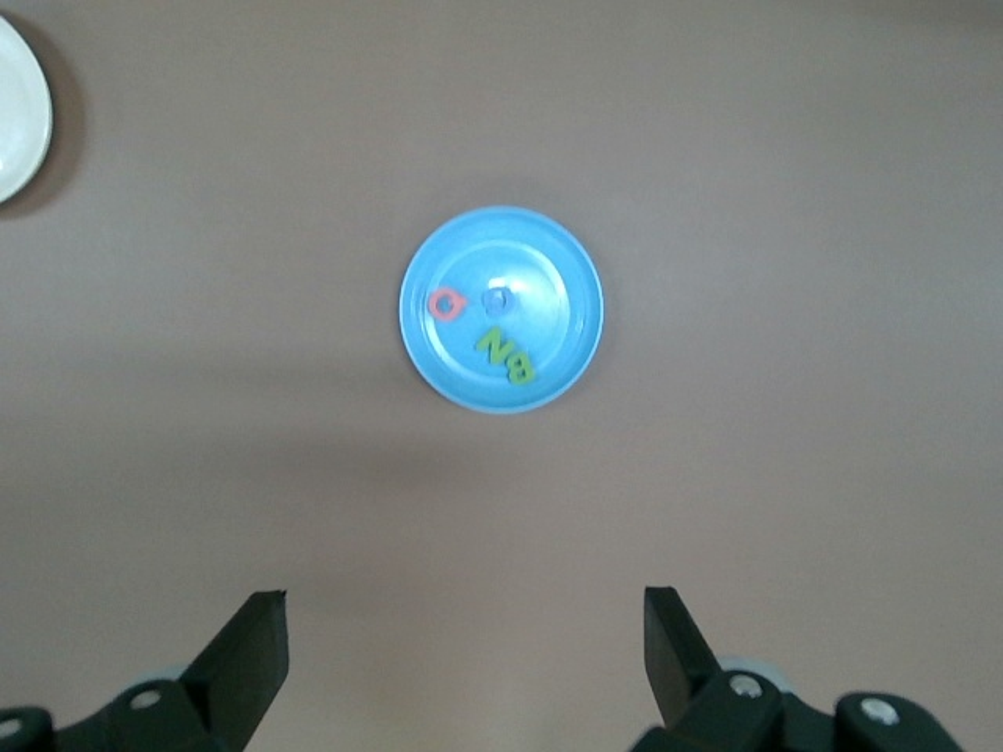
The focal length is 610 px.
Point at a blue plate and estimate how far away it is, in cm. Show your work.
Location: (499, 290)
Opposite edges: (501, 207), (501, 412)
Span in pixels = 412 - 207 = 205 px
True span ≈ 19.9 cm
Depth = focal length × true span / span in pixels = 610 × 19.9 / 205 = 59.2 cm
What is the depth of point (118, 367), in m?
0.61
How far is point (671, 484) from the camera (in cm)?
63.5
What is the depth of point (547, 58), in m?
0.58
